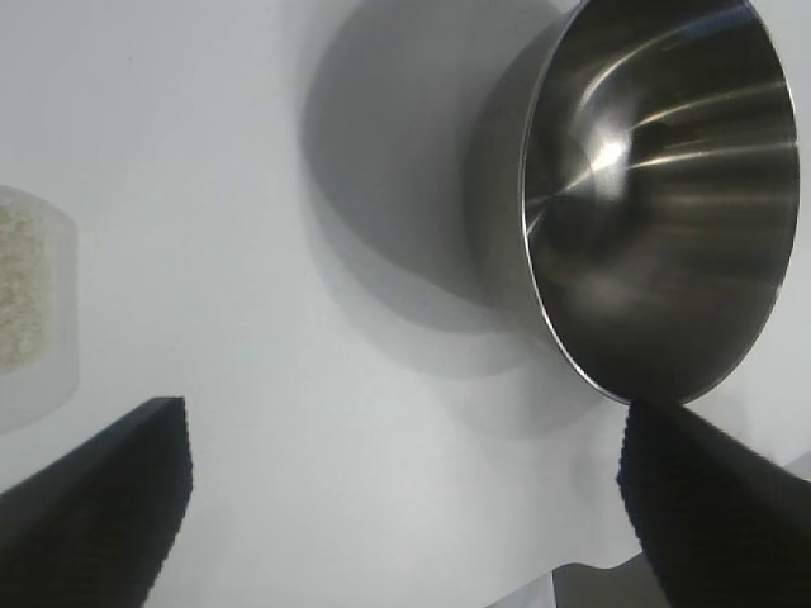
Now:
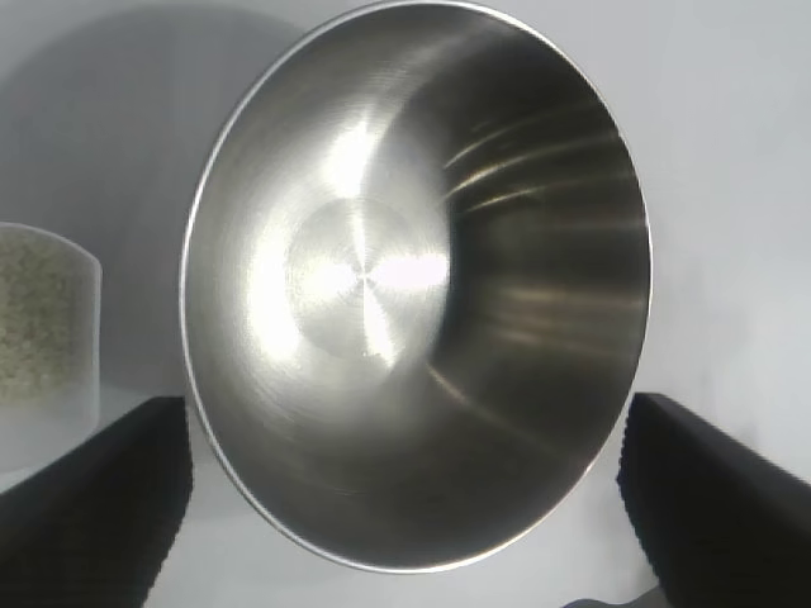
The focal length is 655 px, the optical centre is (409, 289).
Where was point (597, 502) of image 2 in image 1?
[585, 468]
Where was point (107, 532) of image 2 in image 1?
on the gripper
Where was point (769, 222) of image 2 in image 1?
hidden
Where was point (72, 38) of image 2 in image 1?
out of view
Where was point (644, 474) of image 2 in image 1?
on the gripper
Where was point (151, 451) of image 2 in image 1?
on the gripper
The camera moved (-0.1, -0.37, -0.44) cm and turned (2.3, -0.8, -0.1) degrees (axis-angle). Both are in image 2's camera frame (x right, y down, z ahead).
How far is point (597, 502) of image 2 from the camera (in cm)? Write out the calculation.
Same point in image 1: (585, 468)
Lens distortion: small
Without the rotation = (585, 468) rotated by (-2.3, 0.8, 0.1) degrees = (597, 498)
Disparity in y = 498 − 502 = -4 px, too small to triangulate
Depth by eye ≈ 42.7 cm
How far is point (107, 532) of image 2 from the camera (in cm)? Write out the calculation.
Same point in image 1: it moves with the camera, so can't triangulate
Depth by eye ≈ 9.3 cm
